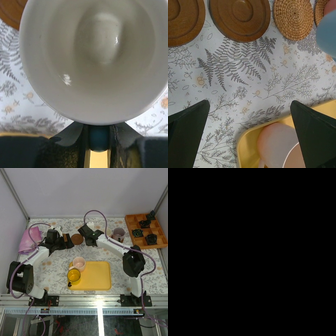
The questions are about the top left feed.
For this image, is the camera closer to the spot at pixel 101,66 or not, when compared with the spot at pixel 50,47?

No

From where this photo was taken, how far away is the light blue cup at 98,50?

The light blue cup at 98,50 sits about 0.138 metres away.

depth check: the spot at pixel 62,81 beyond the spot at pixel 21,5?

No

How far into the scene is the spot at pixel 66,37, counting from the camera?

Close to 0.119 metres.

Which sits in front relative to the camera, the spot at pixel 141,82 or the spot at pixel 54,134?

Closer: the spot at pixel 141,82

Checking: how far is the light blue cup at 98,50 from the spot at pixel 54,134?

I'd say 0.191 metres.

What's the length of the vector from the spot at pixel 141,82 to the spot at pixel 62,81?

Around 0.049 metres, point to point.

If you measured straight from the spot at pixel 21,5 to the spot at pixel 66,37 with a ruler, what would you get?

approx 0.172 metres

